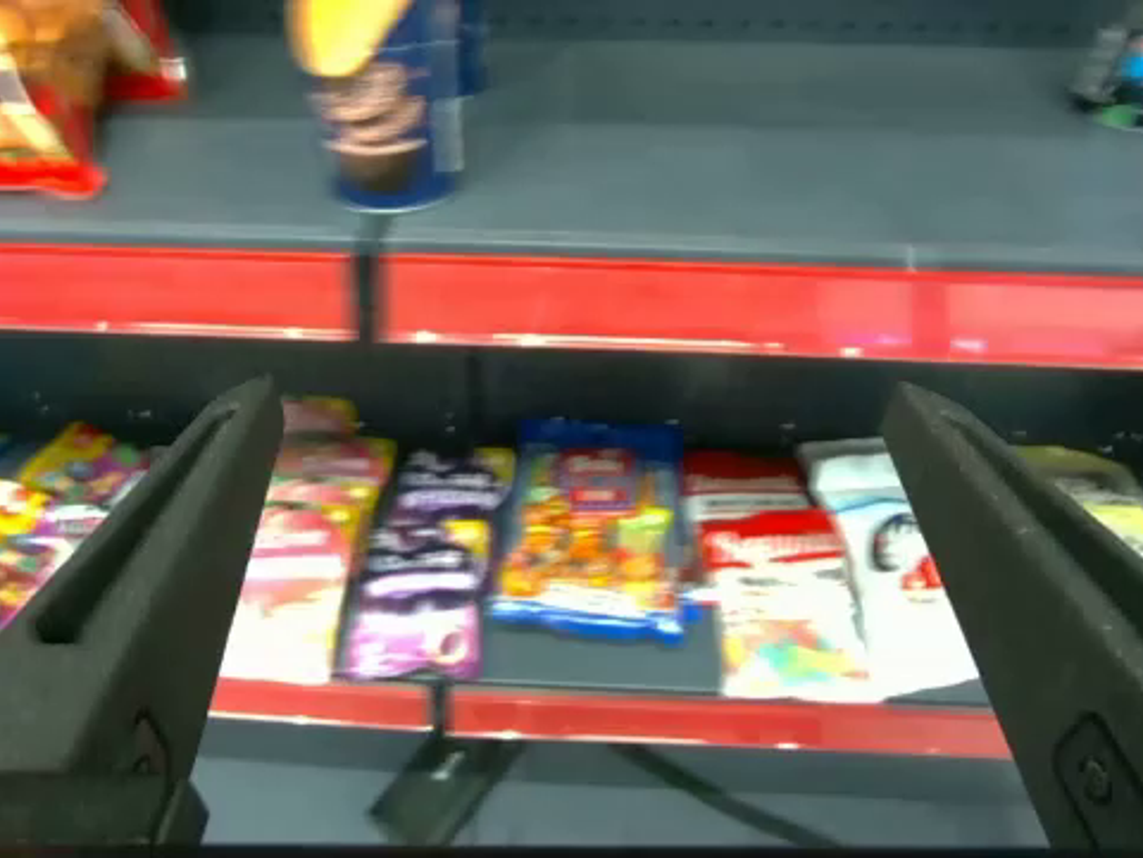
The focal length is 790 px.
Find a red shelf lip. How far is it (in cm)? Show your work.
Pixel: (629, 306)
Opposite edges: (837, 356), (841, 268)
Span in the image = sqrt((841 - 837)^2 + (356 - 268)^2) = 88 px
Physical span ≈ 3.9 cm
Depth = focal length * physical span / span in the image = 790 * 3.9 / 88 = 35.0 cm
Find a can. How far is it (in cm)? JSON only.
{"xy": [375, 46], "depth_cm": 32.6}
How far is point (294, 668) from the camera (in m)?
0.655
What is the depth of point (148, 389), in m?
0.828
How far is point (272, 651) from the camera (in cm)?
66.0
